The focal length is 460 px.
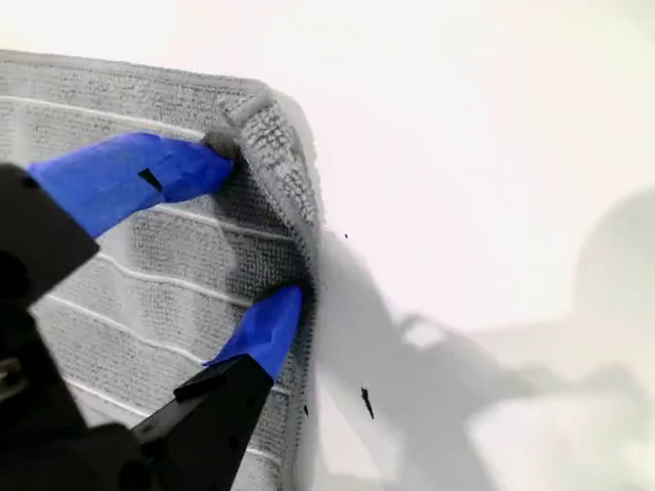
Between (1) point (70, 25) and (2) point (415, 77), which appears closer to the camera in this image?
(2) point (415, 77)

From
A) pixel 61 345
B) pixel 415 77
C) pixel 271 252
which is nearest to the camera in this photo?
pixel 415 77

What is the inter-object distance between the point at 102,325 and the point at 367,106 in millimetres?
128

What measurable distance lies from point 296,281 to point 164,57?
0.078 meters

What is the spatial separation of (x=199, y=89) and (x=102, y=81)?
37mm

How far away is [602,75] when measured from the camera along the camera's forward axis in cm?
9.8

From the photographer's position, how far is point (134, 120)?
5.81 inches

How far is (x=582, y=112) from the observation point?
10.1 cm

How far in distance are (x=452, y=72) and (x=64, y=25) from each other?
0.126m

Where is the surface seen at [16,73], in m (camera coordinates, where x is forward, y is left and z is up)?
(0.163, 0.111, 0.060)

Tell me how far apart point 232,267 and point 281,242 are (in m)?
0.022

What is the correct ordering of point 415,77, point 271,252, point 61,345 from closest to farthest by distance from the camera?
point 415,77
point 271,252
point 61,345

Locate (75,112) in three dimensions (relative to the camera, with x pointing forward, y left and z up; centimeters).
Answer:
(15.6, 8.6, 4.5)

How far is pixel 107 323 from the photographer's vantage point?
0.569 feet

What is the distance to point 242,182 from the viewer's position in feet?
0.453

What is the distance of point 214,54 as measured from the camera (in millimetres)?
132

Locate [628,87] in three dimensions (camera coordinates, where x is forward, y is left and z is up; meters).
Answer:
(0.097, -0.062, 0.033)

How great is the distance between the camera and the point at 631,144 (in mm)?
99

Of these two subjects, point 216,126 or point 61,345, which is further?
point 61,345

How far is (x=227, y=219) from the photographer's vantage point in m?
0.145

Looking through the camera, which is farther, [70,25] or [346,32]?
[70,25]

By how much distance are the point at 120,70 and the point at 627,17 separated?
137 millimetres

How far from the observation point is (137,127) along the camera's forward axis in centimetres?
14.8
